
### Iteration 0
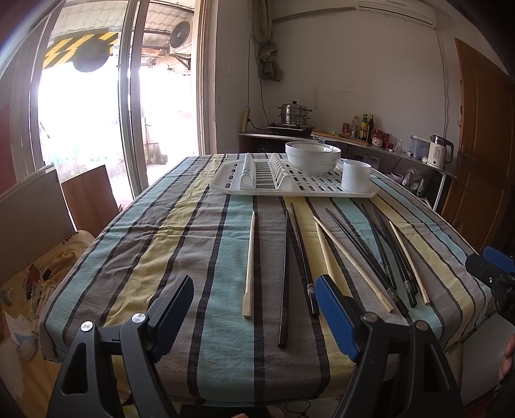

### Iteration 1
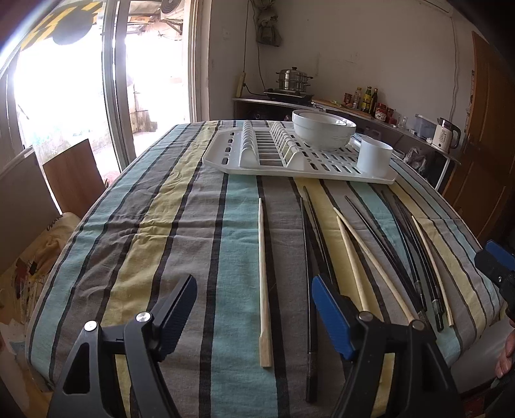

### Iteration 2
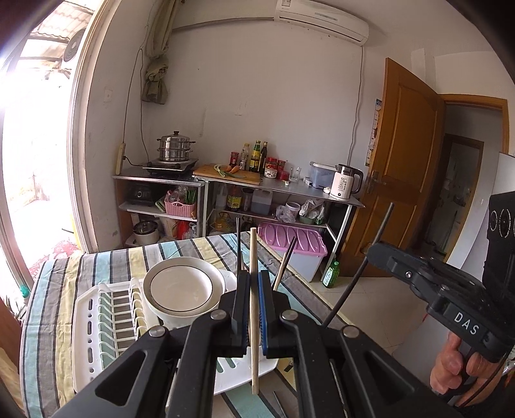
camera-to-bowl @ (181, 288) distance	35.6cm
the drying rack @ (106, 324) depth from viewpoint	25.3cm
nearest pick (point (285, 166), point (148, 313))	point (148, 313)
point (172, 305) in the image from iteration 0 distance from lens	8.1cm
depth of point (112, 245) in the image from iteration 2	129.2cm
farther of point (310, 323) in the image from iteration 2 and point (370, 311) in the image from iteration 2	point (370, 311) in the image from iteration 2
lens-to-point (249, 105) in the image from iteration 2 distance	141.2cm
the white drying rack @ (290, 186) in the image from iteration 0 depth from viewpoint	39.2cm
